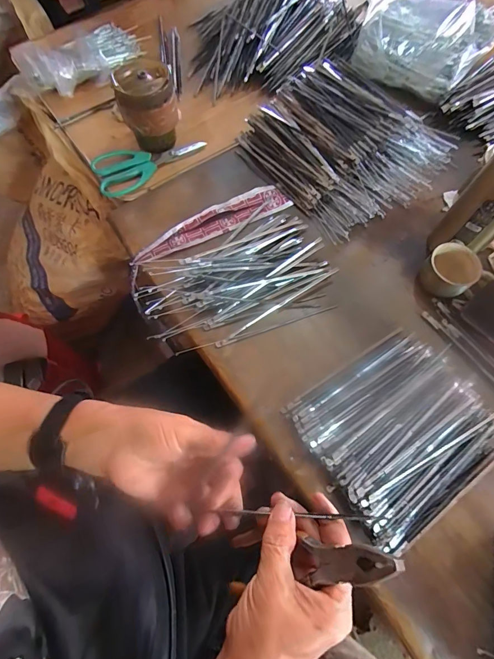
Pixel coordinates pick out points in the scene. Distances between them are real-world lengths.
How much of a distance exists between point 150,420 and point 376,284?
14.54 inches

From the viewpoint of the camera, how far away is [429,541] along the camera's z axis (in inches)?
15.12

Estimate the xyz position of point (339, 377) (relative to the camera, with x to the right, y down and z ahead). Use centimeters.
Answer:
(11.5, 5.9, 44.8)

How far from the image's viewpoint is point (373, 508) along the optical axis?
1.207 feet

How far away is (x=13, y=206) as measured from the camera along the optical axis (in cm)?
119.1

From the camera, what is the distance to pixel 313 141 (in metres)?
0.541

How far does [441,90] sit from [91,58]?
60.0 cm

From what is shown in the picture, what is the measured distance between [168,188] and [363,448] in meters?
0.467

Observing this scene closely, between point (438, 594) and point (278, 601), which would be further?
point (438, 594)

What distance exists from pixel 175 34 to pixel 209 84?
14.5cm

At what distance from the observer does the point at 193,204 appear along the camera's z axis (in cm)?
54.7

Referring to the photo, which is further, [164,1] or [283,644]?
[164,1]

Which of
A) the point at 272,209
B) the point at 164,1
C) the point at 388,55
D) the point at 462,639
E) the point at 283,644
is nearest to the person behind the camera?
the point at 283,644

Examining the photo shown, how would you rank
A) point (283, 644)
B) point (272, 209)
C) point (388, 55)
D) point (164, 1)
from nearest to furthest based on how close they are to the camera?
1. point (283, 644)
2. point (272, 209)
3. point (388, 55)
4. point (164, 1)

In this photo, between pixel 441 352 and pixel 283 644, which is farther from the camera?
pixel 441 352

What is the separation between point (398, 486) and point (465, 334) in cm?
22.0

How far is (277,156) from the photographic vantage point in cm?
55.0

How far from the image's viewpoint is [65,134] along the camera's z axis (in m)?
0.597

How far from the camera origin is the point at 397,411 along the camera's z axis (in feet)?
1.361

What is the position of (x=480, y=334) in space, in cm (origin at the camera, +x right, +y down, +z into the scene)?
(30.0, 0.6, 46.3)

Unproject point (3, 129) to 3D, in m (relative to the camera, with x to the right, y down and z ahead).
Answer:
(-0.545, -0.448, 0.774)

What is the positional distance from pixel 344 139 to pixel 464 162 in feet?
0.695

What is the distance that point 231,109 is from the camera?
633 millimetres
